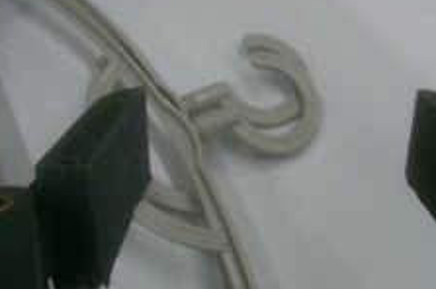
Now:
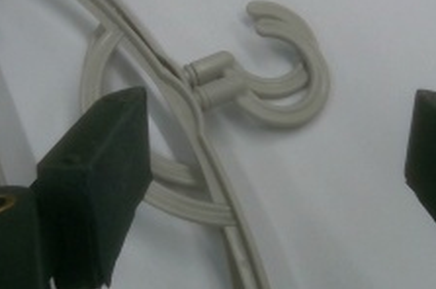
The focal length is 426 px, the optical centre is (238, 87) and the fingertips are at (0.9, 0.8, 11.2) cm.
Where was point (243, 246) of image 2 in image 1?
[240, 271]
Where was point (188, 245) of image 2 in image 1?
[186, 270]
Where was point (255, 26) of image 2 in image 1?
[250, 58]
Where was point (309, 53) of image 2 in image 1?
[302, 84]
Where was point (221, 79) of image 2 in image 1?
[219, 109]
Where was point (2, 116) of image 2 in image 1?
[9, 141]
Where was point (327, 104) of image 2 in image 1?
[320, 132]
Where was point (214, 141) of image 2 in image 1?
[211, 169]
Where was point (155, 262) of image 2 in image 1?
[154, 288]
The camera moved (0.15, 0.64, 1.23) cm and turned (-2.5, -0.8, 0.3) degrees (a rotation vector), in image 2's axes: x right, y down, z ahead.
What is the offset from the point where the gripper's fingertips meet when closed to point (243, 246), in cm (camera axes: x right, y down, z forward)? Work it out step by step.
Same point in image 1: (240, 271)
Lens distortion: small
Corrected for the turn = (240, 271) rotated by (2.5, 0.8, -0.3) degrees = (247, 249)
Parallax in x = 247 - 243 = 4 px, too small to triangulate
Depth by eye ≈ 19.1 cm
Right of the camera = (x - centre x) × depth / focal length = (243 - 238) × 19.1 / 426 = 0.2 cm
Down from the camera = (y - centre y) × depth / focal length = (246 - 87) × 19.1 / 426 = 7.1 cm
Offset = (right, down, depth) - fingertips = (0.2, 7.1, 19.1) - (0.9, 0.8, 11.2) = (-0.7, 6.3, 7.9) cm
Would closing now pinch that exact spot? no
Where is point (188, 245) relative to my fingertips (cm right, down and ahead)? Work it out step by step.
Same point in image 1: (186, 270)
Lens distortion: small
Corrected for the turn = (186, 270) rotated by (2.5, 0.8, -0.3) degrees = (194, 248)
Parallax in x = 194 - 188 = 6 px, too small to triangulate
Depth by eye ≈ 19.2 cm
Right of the camera = (x - centre x) × depth / focal length = (188 - 238) × 19.2 / 426 = -2.3 cm
Down from the camera = (y - centre y) × depth / focal length = (245 - 87) × 19.2 / 426 = 7.1 cm
Offset = (right, down, depth) - fingertips = (-2.3, 7.1, 19.2) - (0.9, 0.8, 11.2) = (-3.2, 6.3, 8.0) cm
Would closing now pinch that exact spot? no
